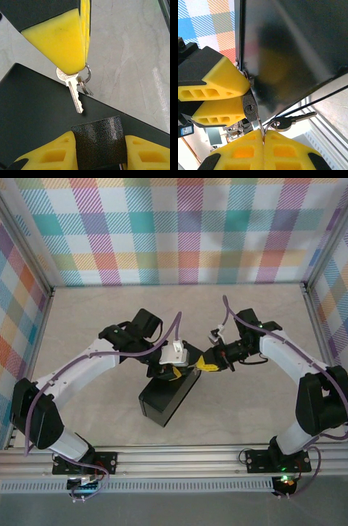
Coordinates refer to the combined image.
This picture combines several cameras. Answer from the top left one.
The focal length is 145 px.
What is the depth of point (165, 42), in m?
0.321
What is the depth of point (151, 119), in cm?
27.2
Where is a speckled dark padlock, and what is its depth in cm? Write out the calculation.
Pixel: (98, 136)
Endpoints: (94, 121), (104, 165)
Apparent size = sqrt((104 - 94)^2 + (165 - 121)^2) = 45 px
True size: about 2.5 cm
Depth = focal length * true size / apparent size = 145 * 2.5 / 45 = 8.1 cm
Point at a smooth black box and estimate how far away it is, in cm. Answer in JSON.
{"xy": [23, 118], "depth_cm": 11.0}
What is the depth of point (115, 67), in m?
0.309
